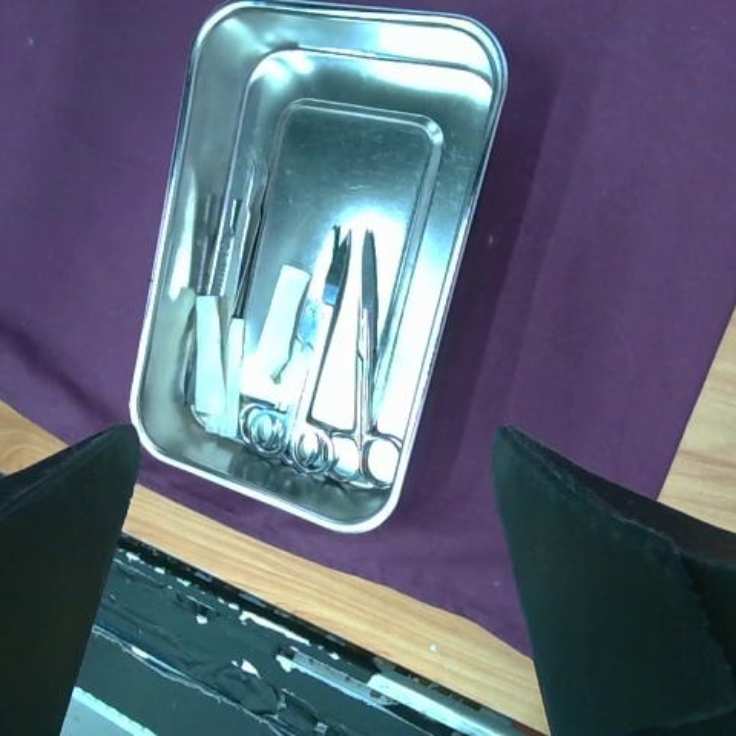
Query: Give me the side offset to the scissors near (367, 453), measured from the fingertips. Answer in inches. Just the number. Positive means right.
Result: 0.9
Query: Suppose you drive the end effector forward by 21in. Would you still come up short of the tray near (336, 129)?
Result: No.
Query: What forward advance puts the fingertips level with the scissors near (367, 453)? Answer in inches. Just the number.
Result: 3.7
Query: Determine the left-right offset of the purple cloth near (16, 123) from the fingertips. Answer in inches. Just the number. Positive means right.
Result: -8.3
